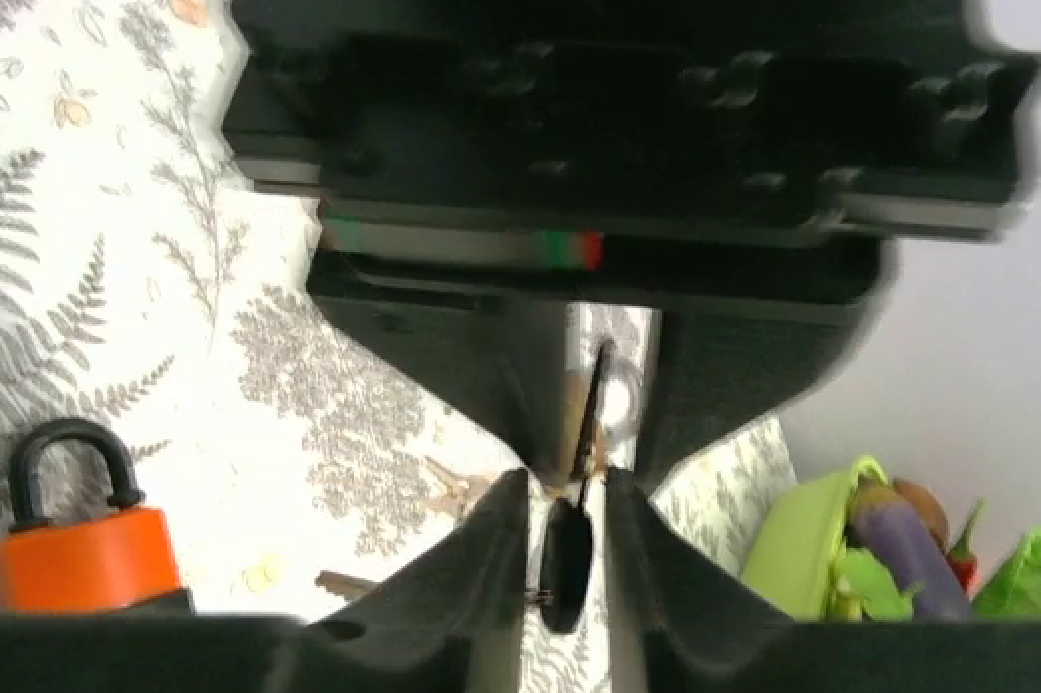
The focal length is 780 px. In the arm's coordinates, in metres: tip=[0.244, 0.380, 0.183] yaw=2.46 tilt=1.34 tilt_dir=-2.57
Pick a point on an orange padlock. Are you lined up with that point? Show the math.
Orange padlock: at (110, 562)
Going straight down, the gripper lands at: (565, 484)
Gap right in the picture ≈ -0.019 m
Gap up in the picture ≈ -0.009 m
Picture right, in the arm's axes = (cos(yaw), sin(yaw)) = (cos(2.46), sin(2.46)) = (-0.777, 0.630)
Picture up, in the arm's axes = (-sin(yaw), cos(yaw)) = (-0.630, -0.777)
Move = gap right × picture right + gap up × picture up = -0.019 × (-0.777, 0.630) + (-0.009) × (-0.630, -0.777) = (0.020, -0.005) m
Goal = tip + move = (0.244, 0.380) + (0.020, -0.005) = (0.264, 0.375) m
Distance to move = √(0.020² + (-0.005)²) = 0.021 m
Lined up (within 0.02 m)? 0.021 ≥ 0.02, so no
